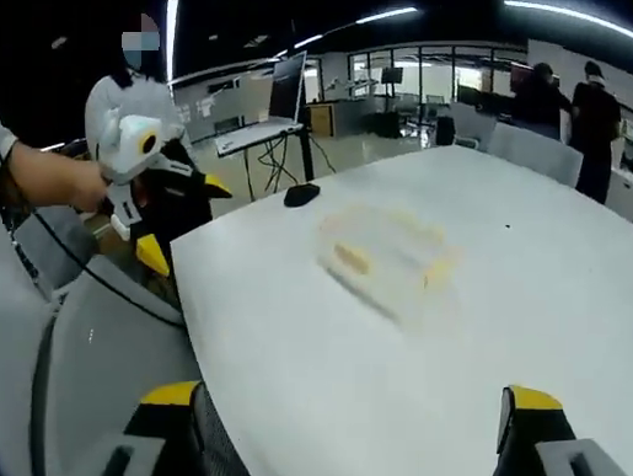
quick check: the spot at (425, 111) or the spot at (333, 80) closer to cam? spot at (425, 111)
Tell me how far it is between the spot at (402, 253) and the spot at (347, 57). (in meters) 6.79
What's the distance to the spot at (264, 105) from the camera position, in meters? 5.77
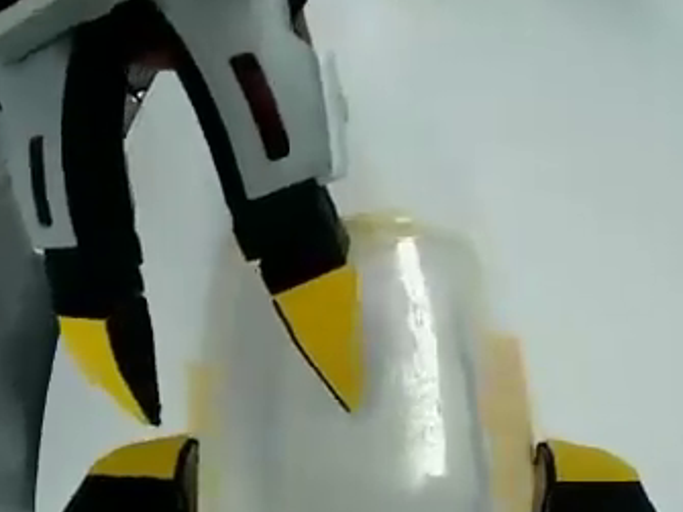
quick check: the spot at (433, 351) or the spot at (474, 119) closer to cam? spot at (433, 351)
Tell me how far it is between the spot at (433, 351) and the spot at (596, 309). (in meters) 0.10
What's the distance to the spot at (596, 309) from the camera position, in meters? 0.21
